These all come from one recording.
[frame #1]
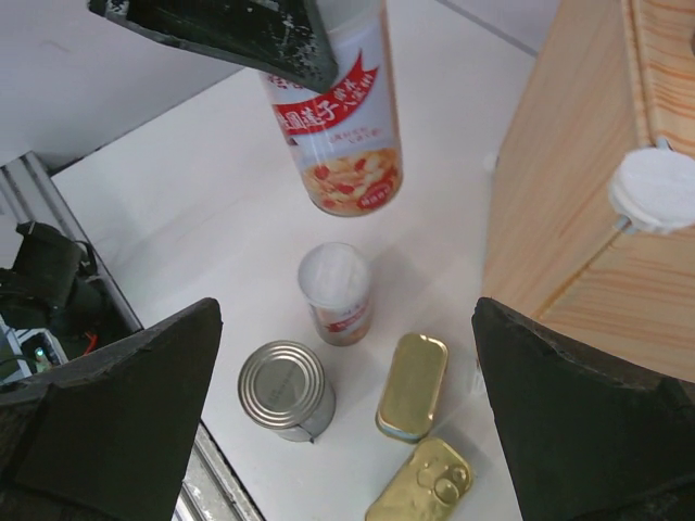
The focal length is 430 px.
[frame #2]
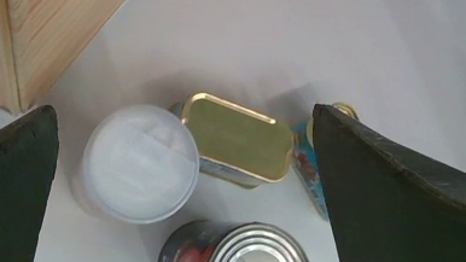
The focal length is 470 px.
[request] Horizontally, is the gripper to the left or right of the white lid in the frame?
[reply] Right
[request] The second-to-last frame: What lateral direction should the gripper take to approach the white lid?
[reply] Right
